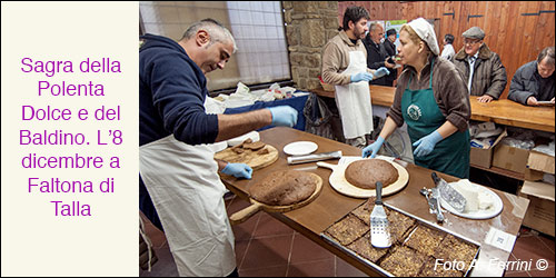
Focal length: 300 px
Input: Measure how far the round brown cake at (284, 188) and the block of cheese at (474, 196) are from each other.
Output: roughly 2.8 feet
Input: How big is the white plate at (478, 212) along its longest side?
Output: roughly 0.8 feet
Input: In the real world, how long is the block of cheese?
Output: roughly 0.6 feet
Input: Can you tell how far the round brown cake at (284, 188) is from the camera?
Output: roughly 5.1 feet
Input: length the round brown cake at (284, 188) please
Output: roughly 1.2 feet
